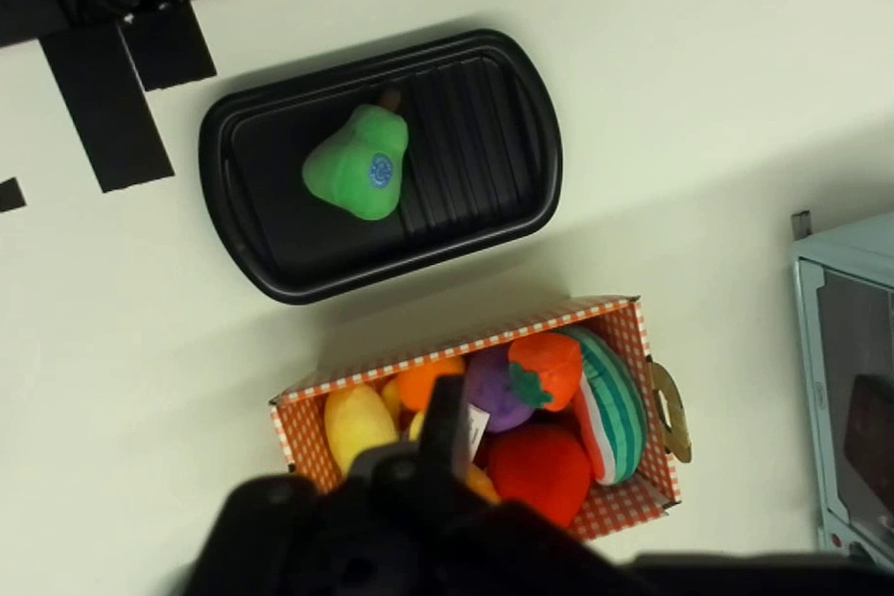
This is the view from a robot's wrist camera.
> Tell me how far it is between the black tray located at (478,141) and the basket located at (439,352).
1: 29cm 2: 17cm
2
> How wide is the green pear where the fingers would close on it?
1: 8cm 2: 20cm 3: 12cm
1
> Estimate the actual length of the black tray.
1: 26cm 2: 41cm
1
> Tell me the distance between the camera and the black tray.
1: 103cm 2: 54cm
2
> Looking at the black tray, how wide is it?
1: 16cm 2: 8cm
1
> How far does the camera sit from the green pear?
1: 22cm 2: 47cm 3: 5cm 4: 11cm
2
